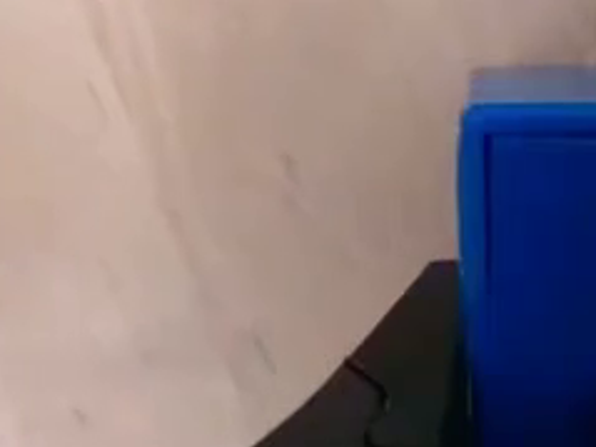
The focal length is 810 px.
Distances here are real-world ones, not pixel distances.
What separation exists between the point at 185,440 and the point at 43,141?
1.93 inches

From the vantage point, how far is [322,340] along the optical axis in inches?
4.46

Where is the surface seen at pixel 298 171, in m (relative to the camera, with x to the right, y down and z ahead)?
(0.000, -0.007, 0.107)

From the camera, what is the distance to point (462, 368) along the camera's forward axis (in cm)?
7.6

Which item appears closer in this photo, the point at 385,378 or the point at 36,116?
the point at 385,378

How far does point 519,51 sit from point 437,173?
0.060ft

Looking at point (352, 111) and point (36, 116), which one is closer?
point (352, 111)

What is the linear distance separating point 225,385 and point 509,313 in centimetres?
6.1

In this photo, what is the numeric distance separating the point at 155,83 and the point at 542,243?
63 mm

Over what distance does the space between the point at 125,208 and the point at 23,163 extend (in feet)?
0.059

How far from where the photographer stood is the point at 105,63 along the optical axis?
0.378 feet

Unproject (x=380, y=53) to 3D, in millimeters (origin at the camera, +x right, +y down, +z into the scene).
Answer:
(10, -21, 97)

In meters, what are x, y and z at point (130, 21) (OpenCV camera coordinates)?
(-0.022, -0.027, 0.112)

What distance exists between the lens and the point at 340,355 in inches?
4.44

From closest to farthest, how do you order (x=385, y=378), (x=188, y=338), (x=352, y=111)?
(x=385, y=378)
(x=352, y=111)
(x=188, y=338)

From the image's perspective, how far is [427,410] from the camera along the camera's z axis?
0.217 ft

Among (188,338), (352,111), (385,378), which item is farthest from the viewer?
(188,338)

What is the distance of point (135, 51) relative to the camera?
0.369ft

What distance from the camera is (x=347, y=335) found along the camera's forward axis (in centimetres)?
11.1

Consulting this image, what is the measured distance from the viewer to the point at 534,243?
7.0cm

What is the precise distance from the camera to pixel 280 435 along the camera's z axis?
2.55 inches

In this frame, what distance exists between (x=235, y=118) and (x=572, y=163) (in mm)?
53
